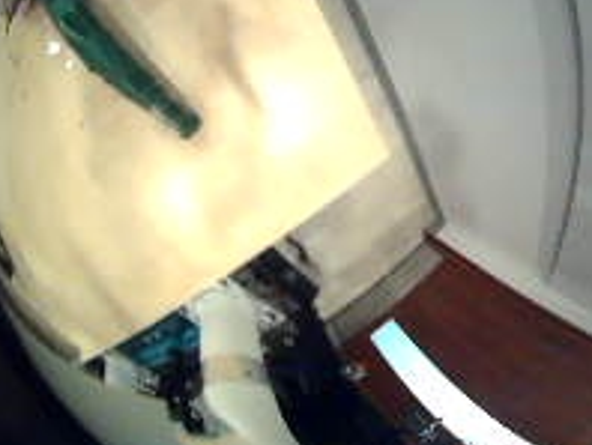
I'd like to know which is nearer the camera: the point at (402, 120) or the point at (384, 198). Format: JSON
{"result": "point at (402, 120)"}
I'd like to know which is nearer the camera: the point at (309, 246) or the point at (464, 189). Format: JSON
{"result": "point at (464, 189)"}
I'd like to know which is nearer the camera: the point at (249, 55) or the point at (372, 64). Format: JSON
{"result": "point at (249, 55)"}
camera to the point at (539, 129) distance pls
Give it in centimeters. Format: JSON
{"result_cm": 33.1}
